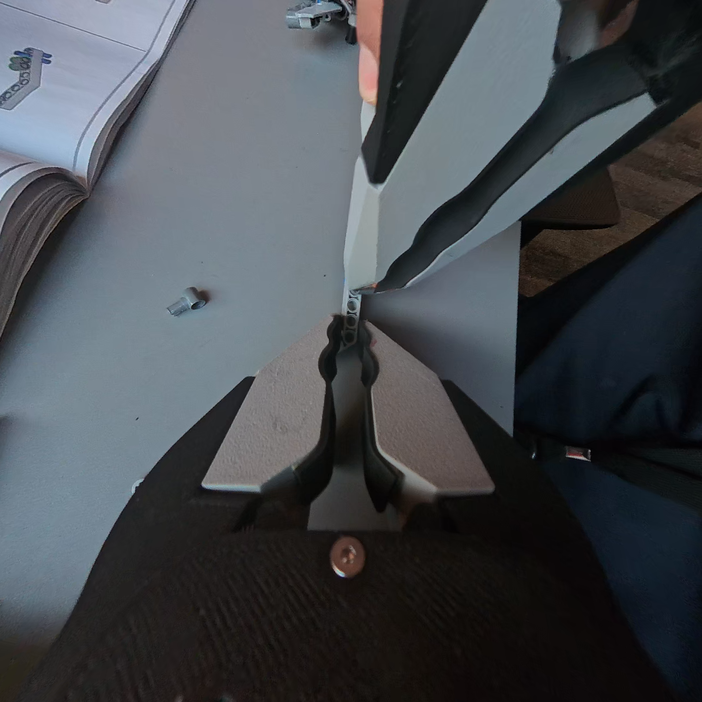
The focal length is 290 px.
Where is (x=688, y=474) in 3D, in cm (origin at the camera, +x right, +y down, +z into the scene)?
(18.5, 6.7, 16.1)

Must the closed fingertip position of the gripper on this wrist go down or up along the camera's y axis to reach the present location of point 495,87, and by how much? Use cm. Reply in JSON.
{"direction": "up", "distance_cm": 3.8}

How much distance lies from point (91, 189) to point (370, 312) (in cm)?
15.2

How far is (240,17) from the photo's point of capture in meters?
0.190

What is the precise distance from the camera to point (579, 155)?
0.083m

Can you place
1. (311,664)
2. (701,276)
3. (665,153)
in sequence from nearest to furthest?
1. (311,664)
2. (701,276)
3. (665,153)

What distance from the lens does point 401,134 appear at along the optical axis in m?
0.064

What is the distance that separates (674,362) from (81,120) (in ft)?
1.137

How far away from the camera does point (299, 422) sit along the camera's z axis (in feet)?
0.262

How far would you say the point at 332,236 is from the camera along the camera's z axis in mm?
165

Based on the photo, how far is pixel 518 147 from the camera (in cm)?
8.0

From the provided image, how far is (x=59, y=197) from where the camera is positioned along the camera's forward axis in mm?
131

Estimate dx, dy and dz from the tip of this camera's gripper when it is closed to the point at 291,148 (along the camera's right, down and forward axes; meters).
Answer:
(-0.035, -0.105, 0.022)

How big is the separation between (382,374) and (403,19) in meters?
0.078

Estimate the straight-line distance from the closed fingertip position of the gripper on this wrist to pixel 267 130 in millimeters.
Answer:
127

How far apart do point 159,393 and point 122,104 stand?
0.152 metres

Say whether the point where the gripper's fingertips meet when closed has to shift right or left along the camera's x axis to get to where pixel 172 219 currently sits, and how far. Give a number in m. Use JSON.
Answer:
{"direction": "left", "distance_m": 0.091}

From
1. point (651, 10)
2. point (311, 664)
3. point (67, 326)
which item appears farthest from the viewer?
point (67, 326)

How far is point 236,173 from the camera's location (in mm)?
163

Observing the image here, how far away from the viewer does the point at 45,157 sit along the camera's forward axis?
0.455ft

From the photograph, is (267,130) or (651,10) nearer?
(651,10)

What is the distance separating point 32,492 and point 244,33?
0.894 feet

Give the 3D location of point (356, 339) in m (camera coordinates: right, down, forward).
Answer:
(0.003, -0.006, 0.150)

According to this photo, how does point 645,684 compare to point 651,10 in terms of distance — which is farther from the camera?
point 651,10

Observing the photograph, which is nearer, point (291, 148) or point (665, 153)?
point (291, 148)

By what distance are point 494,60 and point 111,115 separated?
0.612 feet

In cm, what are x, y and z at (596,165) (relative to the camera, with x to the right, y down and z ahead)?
(7.4, -5.6, 8.9)
